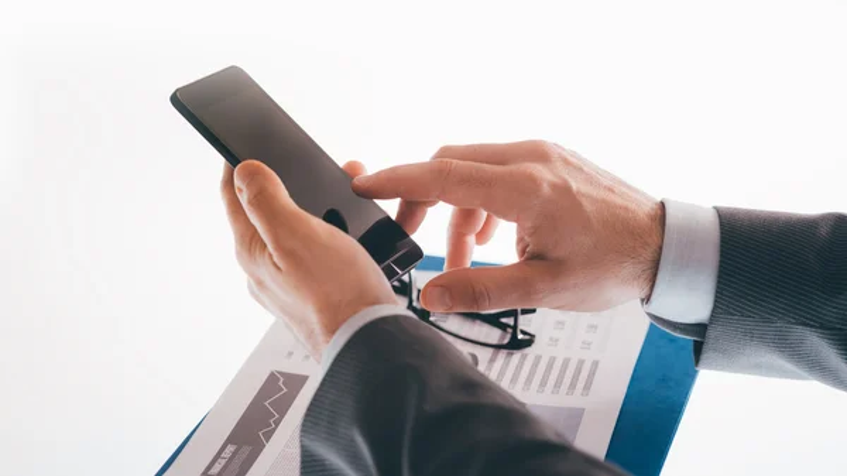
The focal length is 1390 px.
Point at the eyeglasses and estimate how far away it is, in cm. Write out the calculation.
Pixel: (470, 321)
Opposite edges: (394, 293), (534, 342)
Size in the image = √((534 − 394)² + (342 − 293)²) = 148 px
Real size ≈ 8.8 cm
Distance = focal length × real size / size in the image = 1390 × 8.8 / 148 = 82.6 cm
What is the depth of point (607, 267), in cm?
71.6
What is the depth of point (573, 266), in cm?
71.3
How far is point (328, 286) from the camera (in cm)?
63.0
